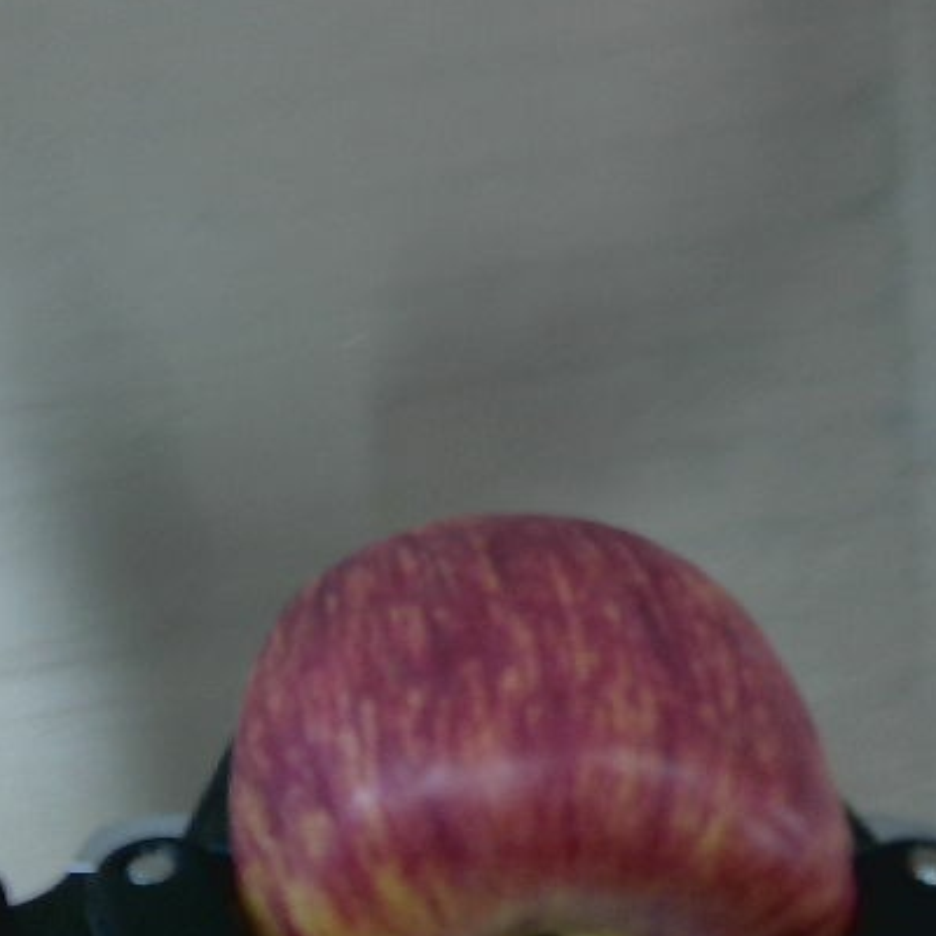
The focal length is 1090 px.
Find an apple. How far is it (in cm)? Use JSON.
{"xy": [525, 745], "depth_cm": 10.2}
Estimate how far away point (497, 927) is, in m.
0.10
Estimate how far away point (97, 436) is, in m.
0.22
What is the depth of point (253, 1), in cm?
20.5
